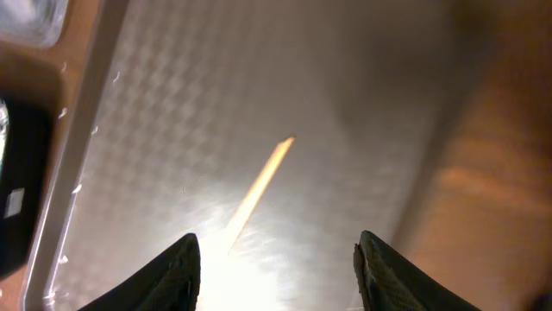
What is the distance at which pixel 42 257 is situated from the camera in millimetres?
261

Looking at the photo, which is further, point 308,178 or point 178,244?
point 308,178

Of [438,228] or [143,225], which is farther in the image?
[143,225]

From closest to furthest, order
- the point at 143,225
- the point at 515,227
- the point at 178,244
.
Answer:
the point at 178,244
the point at 515,227
the point at 143,225

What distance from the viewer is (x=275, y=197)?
9.16 inches

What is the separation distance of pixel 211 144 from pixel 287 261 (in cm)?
11.7

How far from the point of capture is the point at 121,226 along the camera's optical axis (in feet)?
0.833

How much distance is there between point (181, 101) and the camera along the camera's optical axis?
0.789 ft

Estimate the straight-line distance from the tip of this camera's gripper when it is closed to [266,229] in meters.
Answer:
0.143

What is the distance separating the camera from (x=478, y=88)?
0.208m

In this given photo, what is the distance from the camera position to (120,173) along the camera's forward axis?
0.825ft

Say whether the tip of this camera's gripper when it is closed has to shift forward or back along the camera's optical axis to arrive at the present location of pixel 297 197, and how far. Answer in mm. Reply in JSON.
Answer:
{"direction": "forward", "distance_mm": 135}

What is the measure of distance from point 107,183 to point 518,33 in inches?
13.91

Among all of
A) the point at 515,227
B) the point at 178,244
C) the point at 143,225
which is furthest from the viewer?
the point at 143,225

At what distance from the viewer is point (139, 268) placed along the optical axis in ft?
0.831

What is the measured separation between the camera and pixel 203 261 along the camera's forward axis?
244 mm

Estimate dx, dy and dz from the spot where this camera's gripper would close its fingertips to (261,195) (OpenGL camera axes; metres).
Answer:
(-0.009, 0.000, -0.139)

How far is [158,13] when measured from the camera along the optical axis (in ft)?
0.787

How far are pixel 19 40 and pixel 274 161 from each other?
0.266 metres

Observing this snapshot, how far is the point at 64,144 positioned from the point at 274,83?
0.199 metres

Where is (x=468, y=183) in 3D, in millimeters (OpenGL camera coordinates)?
(150, -22, -212)

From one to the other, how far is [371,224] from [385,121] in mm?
82

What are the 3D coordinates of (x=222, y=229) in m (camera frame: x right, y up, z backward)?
(-0.044, -0.064, -0.240)

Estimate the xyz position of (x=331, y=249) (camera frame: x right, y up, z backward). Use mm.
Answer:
(48, -77, -228)

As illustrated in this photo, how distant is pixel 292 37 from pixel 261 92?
50mm

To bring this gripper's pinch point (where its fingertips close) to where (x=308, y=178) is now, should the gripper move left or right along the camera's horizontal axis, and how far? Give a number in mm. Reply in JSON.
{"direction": "right", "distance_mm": 29}

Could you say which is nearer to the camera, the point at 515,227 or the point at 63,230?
the point at 515,227
